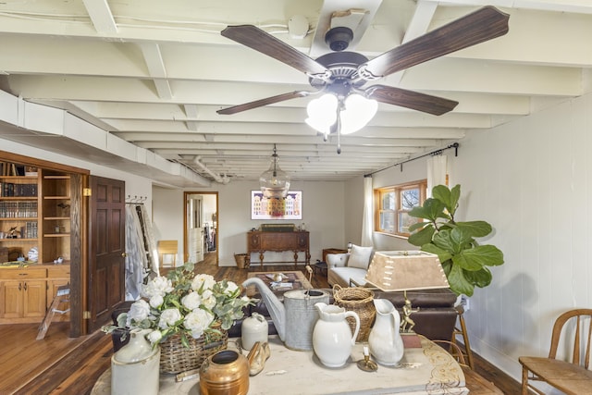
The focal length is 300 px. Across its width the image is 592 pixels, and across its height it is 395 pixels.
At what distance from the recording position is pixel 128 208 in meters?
4.55

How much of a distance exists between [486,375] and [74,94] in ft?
12.8

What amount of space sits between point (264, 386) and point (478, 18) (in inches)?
55.1

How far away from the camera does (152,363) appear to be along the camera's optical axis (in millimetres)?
1074

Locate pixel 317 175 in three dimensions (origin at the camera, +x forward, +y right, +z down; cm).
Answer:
(650, 47, -48)

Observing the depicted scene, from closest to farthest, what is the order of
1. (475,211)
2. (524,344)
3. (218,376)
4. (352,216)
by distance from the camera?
1. (218,376)
2. (524,344)
3. (475,211)
4. (352,216)

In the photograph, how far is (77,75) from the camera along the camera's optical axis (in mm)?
1627

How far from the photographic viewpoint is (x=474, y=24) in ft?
2.75

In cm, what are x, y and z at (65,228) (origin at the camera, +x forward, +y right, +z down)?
(396, -304, 41)

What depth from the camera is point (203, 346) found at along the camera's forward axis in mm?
1285

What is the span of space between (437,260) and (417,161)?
10.7 ft

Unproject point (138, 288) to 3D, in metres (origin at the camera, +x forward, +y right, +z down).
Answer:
(4.52, -2.38, 1.37)

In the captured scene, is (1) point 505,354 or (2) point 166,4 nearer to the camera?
(2) point 166,4

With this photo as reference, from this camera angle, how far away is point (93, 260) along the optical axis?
3.38 meters

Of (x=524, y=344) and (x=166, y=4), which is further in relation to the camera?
(x=524, y=344)

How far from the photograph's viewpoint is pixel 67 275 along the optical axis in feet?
12.0

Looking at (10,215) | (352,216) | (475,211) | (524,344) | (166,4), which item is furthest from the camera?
(352,216)

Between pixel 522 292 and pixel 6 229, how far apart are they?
579 cm

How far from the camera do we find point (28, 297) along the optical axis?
3637mm

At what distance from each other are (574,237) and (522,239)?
1.47ft

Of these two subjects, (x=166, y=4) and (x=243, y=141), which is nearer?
(x=166, y=4)

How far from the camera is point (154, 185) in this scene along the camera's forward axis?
6453 mm

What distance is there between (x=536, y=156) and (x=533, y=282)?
1.02 m
